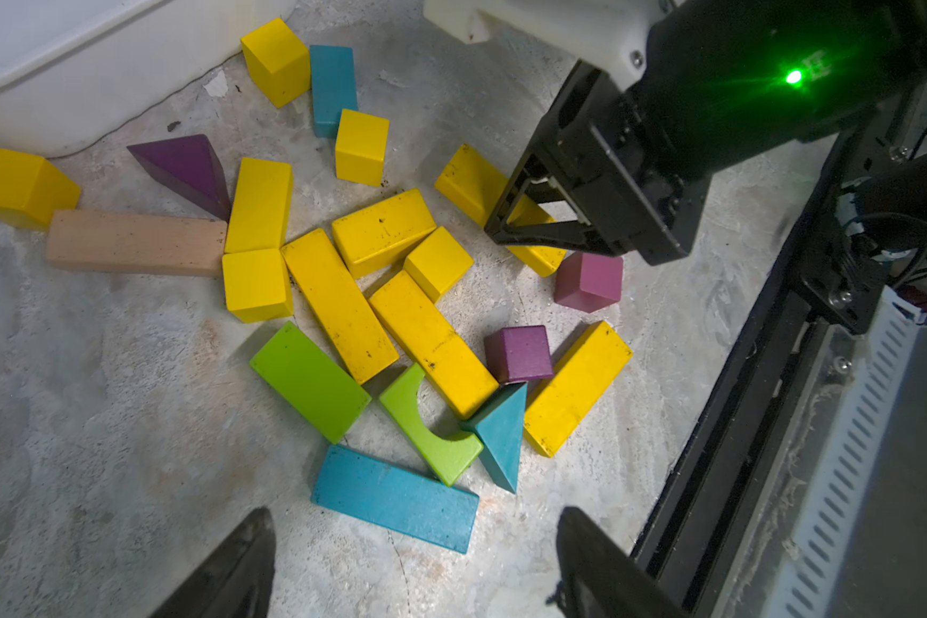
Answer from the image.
Q: Which way along the image's horizontal axis does the yellow block @ (x=15, y=187) need to go to meet the teal block @ (x=370, y=491)? Reply with left or right.
A: right
Q: To get the purple triangle @ (x=182, y=162) over to the yellow block @ (x=15, y=187), would it have to go right or left in the image?
A: left
Q: Along the horizontal axis of the image, is the white tub @ (x=36, y=67) left or right of the teal block @ (x=370, y=491)?
A: left
